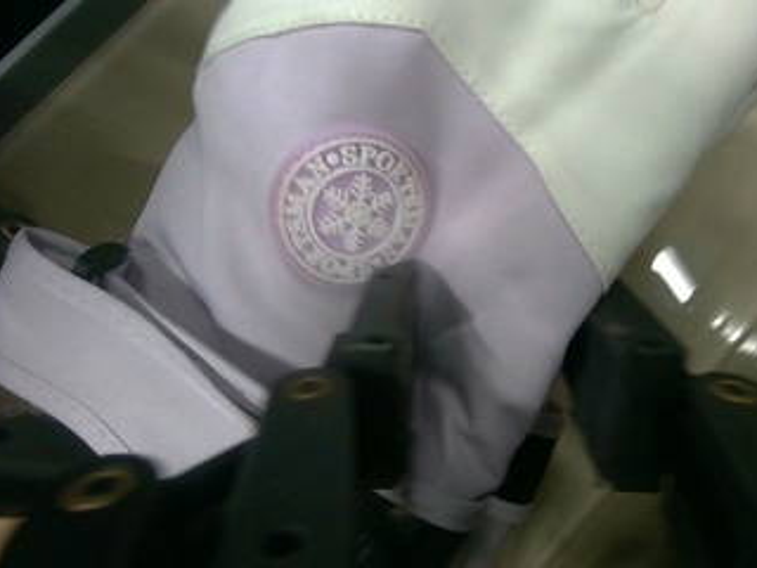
Looking through the camera, the round snowflake badge is about 8.7 cm away.
The round snowflake badge is roughly 2.7 cm across.
